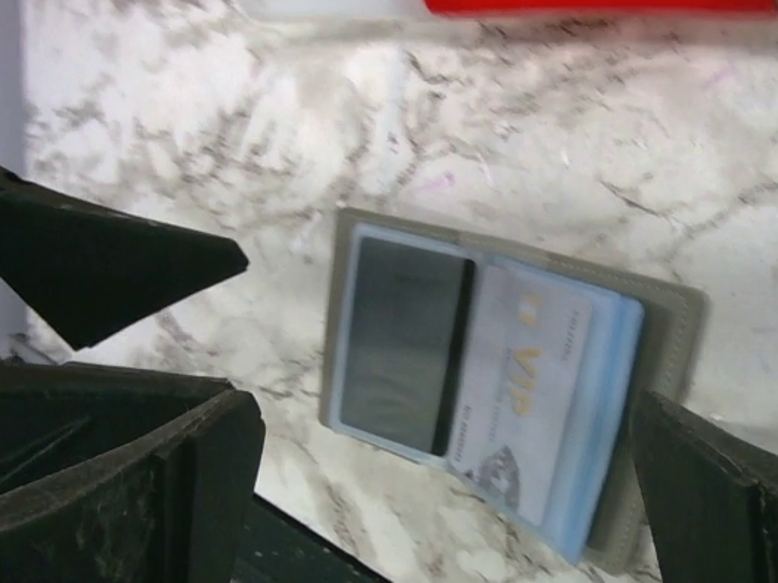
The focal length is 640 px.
### Suppose another picture is butted against this photo's left edge. Is the silvery-white credit card at pixel (533,316) nearer that shared border than the opposite edge?
no

### Suppose the photo fades out column by column, beginning on the left. Is the silvery-white credit card at pixel (533,316) gone before the middle of the picture?
no

